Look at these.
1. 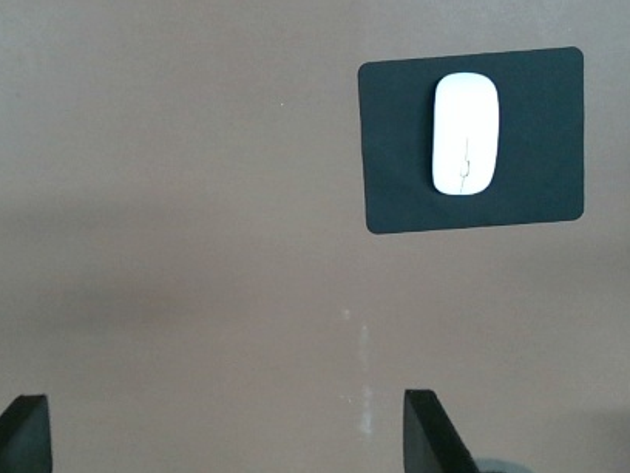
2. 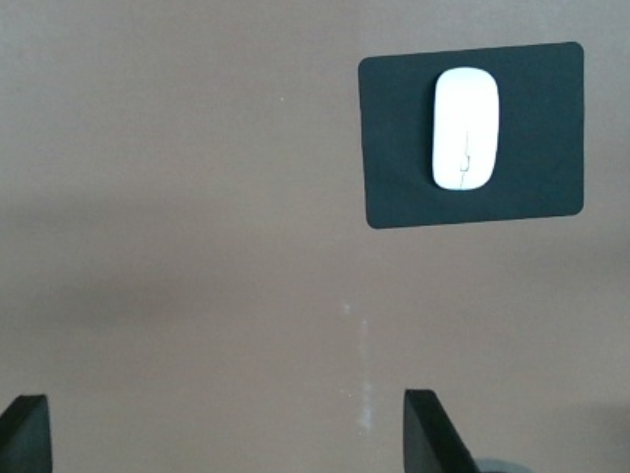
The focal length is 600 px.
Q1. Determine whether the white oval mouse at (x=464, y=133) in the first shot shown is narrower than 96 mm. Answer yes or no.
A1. yes

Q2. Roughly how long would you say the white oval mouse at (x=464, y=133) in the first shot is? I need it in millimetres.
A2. It's 112 mm long.

